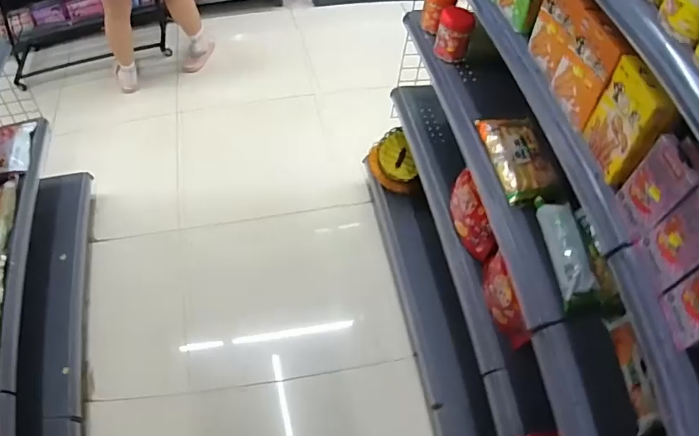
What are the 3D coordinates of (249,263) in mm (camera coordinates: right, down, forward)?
(-345, 157, 1745)

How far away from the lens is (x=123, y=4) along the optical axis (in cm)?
187.5

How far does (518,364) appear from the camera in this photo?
1120 mm

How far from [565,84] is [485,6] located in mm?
317

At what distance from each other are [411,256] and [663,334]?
3.683ft

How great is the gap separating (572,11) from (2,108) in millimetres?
1651

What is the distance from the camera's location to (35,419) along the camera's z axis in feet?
3.813

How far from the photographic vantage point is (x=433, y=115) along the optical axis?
1.536 metres

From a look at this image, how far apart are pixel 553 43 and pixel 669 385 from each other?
52.3cm

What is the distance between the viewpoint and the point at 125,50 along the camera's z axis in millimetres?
2074

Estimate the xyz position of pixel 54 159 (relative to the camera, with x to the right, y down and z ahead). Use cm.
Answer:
(-128.7, -26.8, 196.3)

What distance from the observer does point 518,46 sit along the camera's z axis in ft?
2.733

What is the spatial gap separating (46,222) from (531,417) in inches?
64.35

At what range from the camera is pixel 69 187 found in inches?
65.56

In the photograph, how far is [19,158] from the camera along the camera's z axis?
1.325 m

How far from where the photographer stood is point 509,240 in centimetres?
96.2

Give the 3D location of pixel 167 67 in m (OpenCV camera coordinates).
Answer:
(-0.876, -0.742, 2.303)
